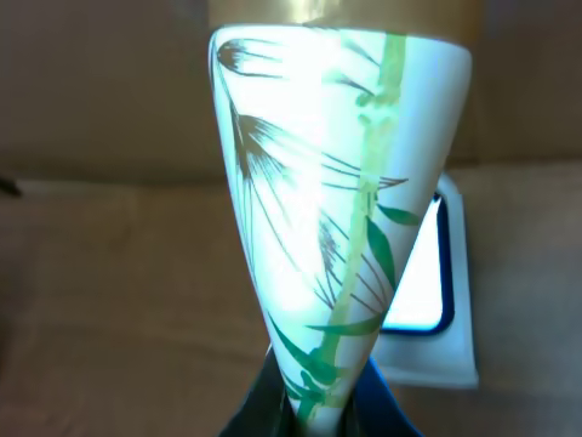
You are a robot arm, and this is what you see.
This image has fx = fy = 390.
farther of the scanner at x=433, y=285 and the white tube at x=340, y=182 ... scanner
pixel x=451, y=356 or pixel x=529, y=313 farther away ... pixel x=529, y=313
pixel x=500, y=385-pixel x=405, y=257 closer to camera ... pixel x=405, y=257
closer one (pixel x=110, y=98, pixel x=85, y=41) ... pixel x=85, y=41
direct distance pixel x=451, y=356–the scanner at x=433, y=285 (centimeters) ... 3.8
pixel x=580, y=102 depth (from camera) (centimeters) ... 21.9
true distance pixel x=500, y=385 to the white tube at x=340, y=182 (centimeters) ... 24.3
